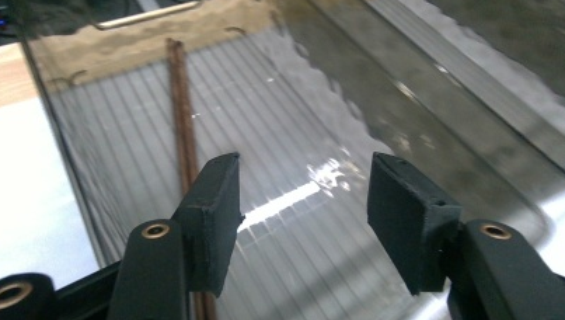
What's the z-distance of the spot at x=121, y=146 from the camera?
Approximately 20.2 centimetres
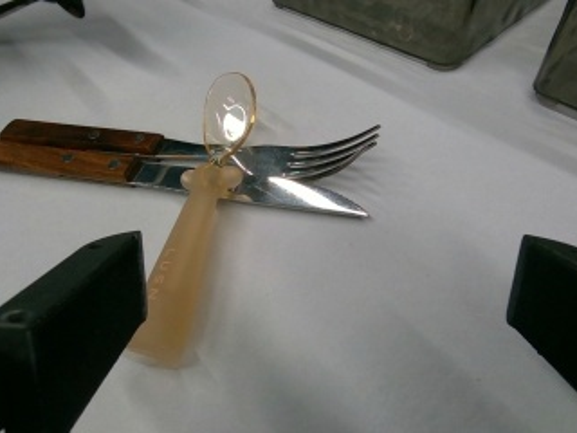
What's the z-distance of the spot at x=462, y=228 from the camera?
Approximately 14.5 centimetres
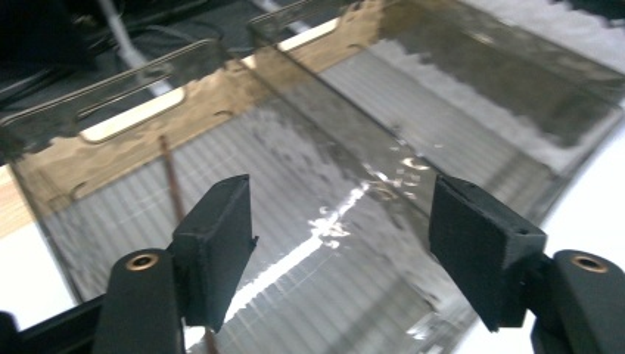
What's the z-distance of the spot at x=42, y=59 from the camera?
Approximately 116.9 centimetres
